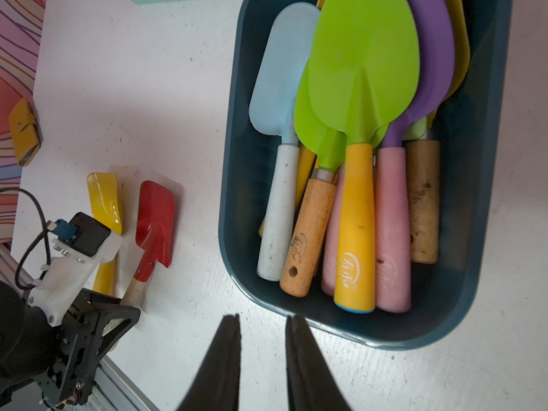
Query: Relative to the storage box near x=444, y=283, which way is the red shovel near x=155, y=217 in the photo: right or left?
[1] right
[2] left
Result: 2
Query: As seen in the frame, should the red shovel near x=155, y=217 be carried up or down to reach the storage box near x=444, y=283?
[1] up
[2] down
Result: 2
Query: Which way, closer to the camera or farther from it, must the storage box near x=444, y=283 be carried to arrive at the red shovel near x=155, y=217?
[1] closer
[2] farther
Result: 2
